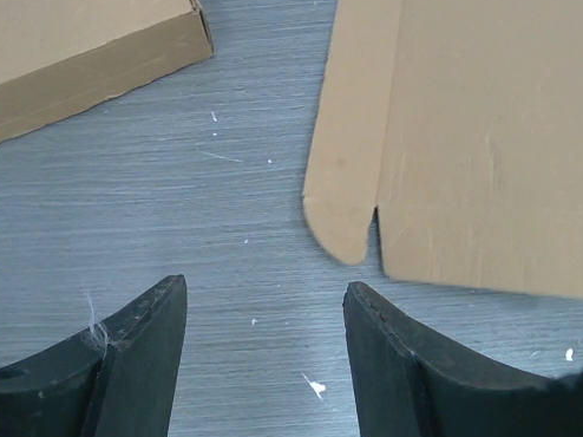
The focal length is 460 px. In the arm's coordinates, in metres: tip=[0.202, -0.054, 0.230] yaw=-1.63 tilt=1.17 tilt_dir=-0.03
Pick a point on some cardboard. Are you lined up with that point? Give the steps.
Cardboard: pixel (13, 38)
Going straight down, the gripper lands at: (281, 331)
Offset right in the picture ≈ -0.220 m
Offset up in the picture ≈ 0.228 m
Picture right, in the arm's axes = (cos(yaw), sin(yaw)) = (cos(-1.63), sin(-1.63)) = (-0.059, -0.998)
Picture up, in the arm's axes = (-sin(yaw), cos(yaw)) = (0.998, -0.059)
Move = offset right × picture right + offset up × picture up = -0.220 × (-0.059, -0.998) + 0.228 × (0.998, -0.059) = (0.241, 0.206) m
Goal = tip + move = (0.202, -0.054) + (0.241, 0.206) = (0.443, 0.152) m
Distance to move = √(0.241² + 0.206²) = 0.317 m
Lined up (within 0.02 m)? 0.317 ≥ 0.02, so no
